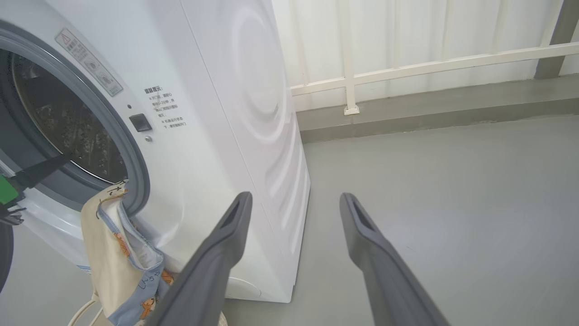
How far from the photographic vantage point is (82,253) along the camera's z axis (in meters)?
0.523

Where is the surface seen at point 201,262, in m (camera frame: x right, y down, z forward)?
(-0.025, 0.024, 0.064)

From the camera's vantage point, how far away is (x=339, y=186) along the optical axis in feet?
2.691

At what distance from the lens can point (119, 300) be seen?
1.337 ft

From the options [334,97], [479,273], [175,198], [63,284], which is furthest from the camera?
[334,97]

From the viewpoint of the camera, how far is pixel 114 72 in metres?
0.246

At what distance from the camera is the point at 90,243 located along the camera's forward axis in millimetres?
414

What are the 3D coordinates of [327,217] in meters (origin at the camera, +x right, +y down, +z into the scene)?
(0.118, 0.119, 0.718)

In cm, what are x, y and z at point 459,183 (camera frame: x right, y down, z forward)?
(53.5, 1.0, 69.9)

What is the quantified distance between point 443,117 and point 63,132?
1241 mm

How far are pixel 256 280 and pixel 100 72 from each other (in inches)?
16.18

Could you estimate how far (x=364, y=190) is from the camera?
2.539 ft

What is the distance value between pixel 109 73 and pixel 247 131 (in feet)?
0.585

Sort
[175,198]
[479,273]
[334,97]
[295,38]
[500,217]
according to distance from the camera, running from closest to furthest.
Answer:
[175,198] < [479,273] < [500,217] < [295,38] < [334,97]

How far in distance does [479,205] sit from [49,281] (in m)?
1.419

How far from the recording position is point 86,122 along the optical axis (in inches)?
17.73

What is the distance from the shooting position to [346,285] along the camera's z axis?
52.7 centimetres

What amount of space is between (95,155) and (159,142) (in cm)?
31.9

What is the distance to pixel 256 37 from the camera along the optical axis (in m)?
0.407

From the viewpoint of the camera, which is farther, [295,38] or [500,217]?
[295,38]

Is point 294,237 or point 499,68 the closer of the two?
point 294,237

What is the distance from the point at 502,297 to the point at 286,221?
1.528 ft

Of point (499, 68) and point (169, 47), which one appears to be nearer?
point (169, 47)
